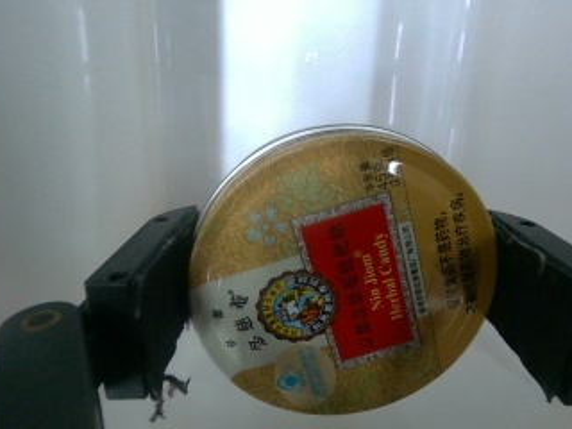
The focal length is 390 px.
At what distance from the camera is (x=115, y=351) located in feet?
0.228

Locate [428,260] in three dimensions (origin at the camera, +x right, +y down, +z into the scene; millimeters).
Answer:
(31, 10, 83)

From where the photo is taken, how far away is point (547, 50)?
197mm

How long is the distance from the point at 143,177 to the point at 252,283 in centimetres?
14.5

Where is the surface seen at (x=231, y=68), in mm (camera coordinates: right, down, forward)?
(-27, -72, 192)

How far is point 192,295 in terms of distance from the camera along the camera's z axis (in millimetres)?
85

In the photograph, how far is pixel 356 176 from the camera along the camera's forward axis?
0.254 ft

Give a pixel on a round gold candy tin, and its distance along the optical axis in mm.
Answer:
(331, 295), 84 mm

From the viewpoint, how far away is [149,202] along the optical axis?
21.1 cm

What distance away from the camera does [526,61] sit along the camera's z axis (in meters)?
0.198

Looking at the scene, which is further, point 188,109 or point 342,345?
point 188,109

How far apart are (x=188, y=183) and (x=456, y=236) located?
155 millimetres

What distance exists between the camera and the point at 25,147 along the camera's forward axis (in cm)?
19.8

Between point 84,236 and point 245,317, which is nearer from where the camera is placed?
point 245,317

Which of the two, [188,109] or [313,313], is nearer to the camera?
[313,313]

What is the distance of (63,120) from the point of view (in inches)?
7.68
